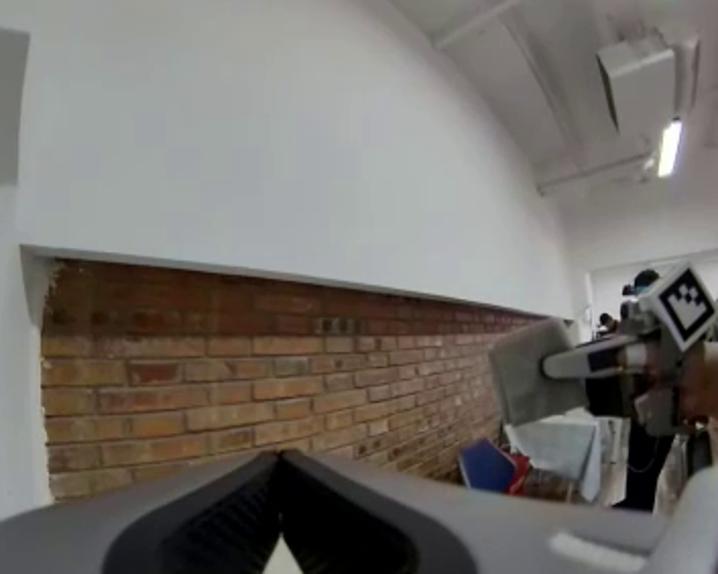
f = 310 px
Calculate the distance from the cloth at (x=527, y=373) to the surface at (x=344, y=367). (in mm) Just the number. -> 668
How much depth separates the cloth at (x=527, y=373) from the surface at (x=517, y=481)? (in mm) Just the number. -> 1293
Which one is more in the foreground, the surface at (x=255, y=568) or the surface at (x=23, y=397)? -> surface at (x=255, y=568)
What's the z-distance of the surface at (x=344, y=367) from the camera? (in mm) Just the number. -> 948
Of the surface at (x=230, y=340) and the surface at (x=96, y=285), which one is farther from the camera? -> surface at (x=230, y=340)
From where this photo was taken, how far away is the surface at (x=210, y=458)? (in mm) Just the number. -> 588
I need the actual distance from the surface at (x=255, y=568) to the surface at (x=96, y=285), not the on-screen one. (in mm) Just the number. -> 639
